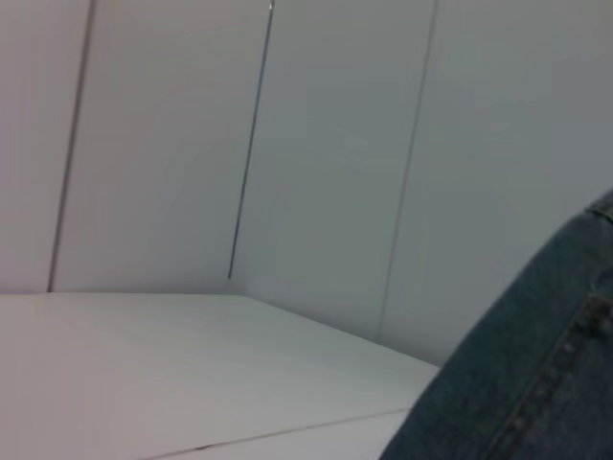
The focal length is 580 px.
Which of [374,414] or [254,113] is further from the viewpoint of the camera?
[254,113]

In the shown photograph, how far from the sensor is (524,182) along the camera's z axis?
82.5 centimetres

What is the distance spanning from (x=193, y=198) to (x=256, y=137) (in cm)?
19.7

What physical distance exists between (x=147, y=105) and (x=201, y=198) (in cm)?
20.3

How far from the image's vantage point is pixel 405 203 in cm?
95.3

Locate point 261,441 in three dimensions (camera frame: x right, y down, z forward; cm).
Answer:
(-3.2, 17.0, 48.1)

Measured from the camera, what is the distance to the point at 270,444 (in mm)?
480

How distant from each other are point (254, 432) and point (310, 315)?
22.36 inches

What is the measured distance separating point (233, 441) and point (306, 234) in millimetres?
642

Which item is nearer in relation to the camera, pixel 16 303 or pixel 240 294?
pixel 16 303

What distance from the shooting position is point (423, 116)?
37.33 inches

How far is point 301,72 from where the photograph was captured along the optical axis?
44.72 inches

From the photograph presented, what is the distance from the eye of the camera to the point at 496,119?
86.4cm

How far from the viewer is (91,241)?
980mm

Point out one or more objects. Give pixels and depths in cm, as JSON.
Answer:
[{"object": "wall panels", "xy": [316, 143], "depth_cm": 109.4}]

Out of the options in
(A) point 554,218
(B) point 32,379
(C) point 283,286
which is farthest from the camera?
(C) point 283,286

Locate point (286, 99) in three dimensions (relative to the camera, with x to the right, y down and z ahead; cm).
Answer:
(-2.7, -26.6, 115.5)

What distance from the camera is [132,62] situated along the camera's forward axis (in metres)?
0.982
